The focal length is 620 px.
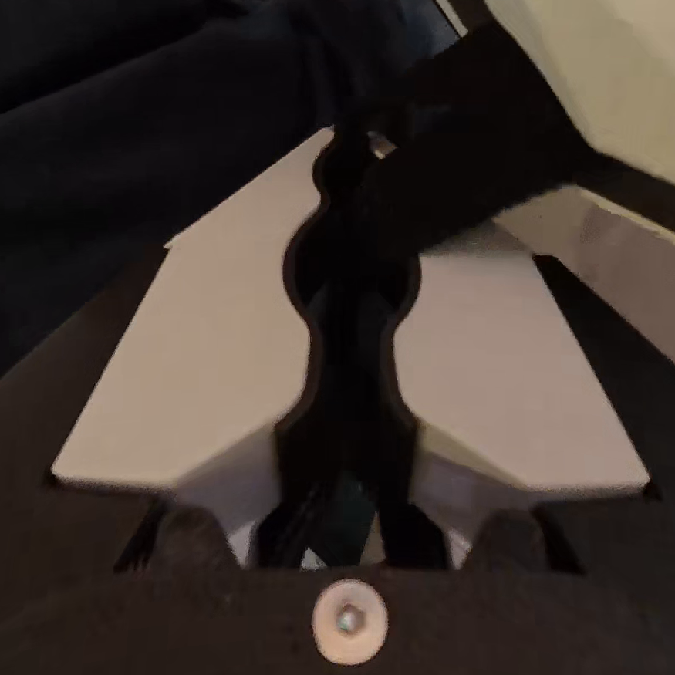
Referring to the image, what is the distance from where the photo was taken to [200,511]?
0.068 meters

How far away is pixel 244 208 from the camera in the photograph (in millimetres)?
102

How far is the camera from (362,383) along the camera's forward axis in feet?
0.738

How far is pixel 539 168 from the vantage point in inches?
3.32

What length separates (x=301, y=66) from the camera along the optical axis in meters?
0.331

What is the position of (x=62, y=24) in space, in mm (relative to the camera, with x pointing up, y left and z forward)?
(133, 116, 242)

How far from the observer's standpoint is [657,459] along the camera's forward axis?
7.1 cm

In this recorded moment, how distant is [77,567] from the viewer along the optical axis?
6.3cm

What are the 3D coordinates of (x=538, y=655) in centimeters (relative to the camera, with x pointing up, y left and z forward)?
(-2.3, -1.6, 5.5)

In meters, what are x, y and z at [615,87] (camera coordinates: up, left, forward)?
(0.029, -0.032, 0.067)

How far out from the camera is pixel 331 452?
0.262 m

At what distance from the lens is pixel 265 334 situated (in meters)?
0.083
